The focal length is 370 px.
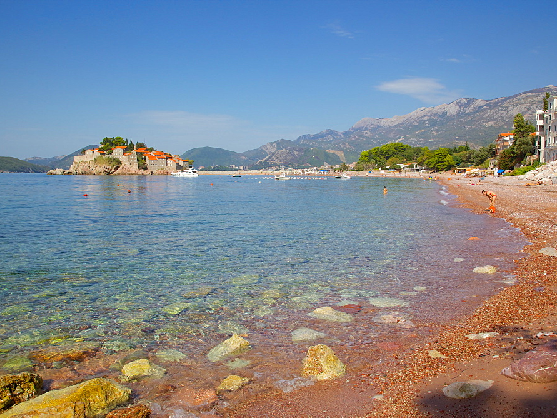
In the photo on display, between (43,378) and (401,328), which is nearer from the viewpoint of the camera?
(43,378)

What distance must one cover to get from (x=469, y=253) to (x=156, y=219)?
19.4 m

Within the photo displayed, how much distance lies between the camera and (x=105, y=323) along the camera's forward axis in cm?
786

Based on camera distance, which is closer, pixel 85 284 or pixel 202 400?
pixel 202 400

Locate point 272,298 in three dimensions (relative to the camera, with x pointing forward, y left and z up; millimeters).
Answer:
(9336, 157, -2257)

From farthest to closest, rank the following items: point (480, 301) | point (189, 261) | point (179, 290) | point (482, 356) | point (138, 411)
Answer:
1. point (189, 261)
2. point (179, 290)
3. point (480, 301)
4. point (482, 356)
5. point (138, 411)

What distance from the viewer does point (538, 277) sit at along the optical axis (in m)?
9.84

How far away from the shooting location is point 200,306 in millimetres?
8804

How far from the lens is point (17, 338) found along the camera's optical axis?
7.13 meters

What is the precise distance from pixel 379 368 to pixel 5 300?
903 cm

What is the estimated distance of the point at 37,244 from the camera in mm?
16435

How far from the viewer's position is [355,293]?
961 cm

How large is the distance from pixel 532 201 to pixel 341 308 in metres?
29.3

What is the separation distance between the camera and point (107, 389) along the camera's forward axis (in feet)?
16.1

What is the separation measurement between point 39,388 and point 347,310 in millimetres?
5840

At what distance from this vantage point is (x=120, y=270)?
40.1 feet

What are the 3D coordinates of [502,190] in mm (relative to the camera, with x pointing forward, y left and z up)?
(44605, -27004, 2202)

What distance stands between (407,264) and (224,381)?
8803 mm

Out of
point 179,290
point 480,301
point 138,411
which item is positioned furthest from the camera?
point 179,290

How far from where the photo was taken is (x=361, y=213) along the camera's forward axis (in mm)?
28832

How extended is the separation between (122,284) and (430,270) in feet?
30.5

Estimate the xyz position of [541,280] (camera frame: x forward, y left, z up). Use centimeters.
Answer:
(953, -676, -185)

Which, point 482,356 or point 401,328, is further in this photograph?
point 401,328
